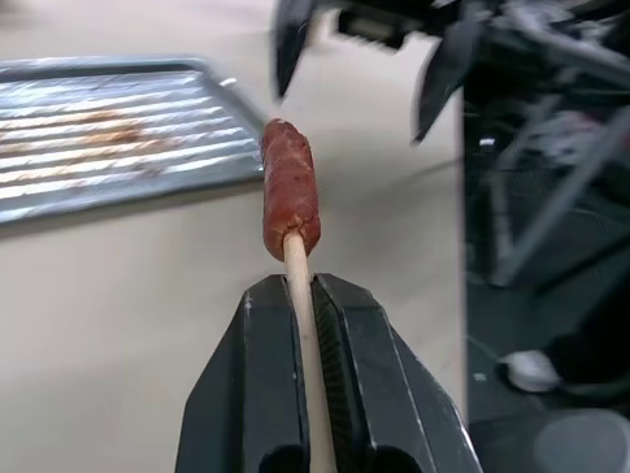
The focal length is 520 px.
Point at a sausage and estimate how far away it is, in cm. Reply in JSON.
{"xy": [291, 196], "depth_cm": 12.5}
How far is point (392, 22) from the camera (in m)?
0.24
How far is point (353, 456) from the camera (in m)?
0.06
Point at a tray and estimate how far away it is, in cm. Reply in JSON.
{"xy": [48, 135], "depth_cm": 27.1}
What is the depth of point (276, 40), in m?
0.25
